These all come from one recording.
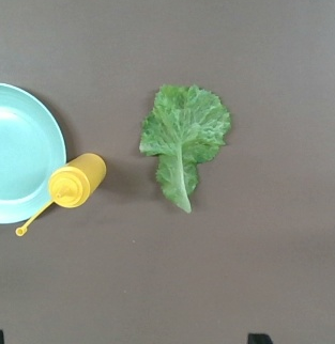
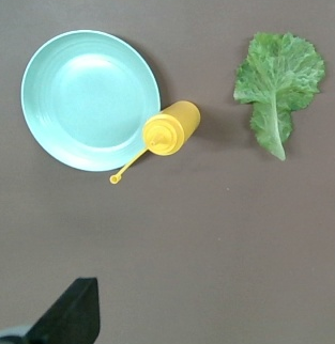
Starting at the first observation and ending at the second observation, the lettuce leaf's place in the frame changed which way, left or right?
Right.
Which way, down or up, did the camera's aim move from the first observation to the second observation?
Down.
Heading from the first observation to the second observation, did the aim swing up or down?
Down.
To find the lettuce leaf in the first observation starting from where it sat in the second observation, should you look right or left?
Left.
